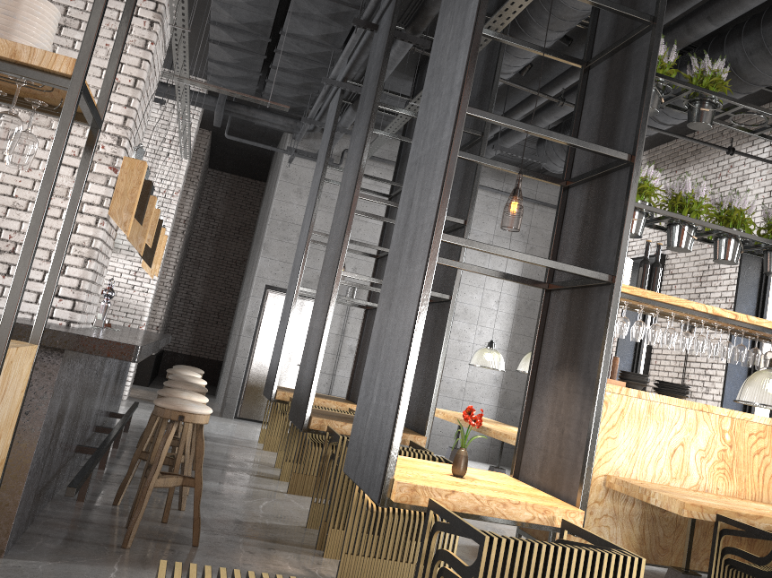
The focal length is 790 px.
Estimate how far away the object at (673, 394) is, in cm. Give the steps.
Opposite edges: (653, 391), (689, 392)
True span ≈ 30.4 cm
Apparent span = √((689 - 653)² + (392 - 391)²) = 36 px
Distance = focal length · true span / apparent span = 790 · 30.4 / 36 = 667.1 cm
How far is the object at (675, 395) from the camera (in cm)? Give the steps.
Opposite edges: (654, 393), (689, 395)
True span ≈ 29.0 cm
Apparent span = √((689 - 654)² + (395 - 393)²) = 35 px
Distance = focal length · true span / apparent span = 790 · 29.0 / 35 = 654.6 cm
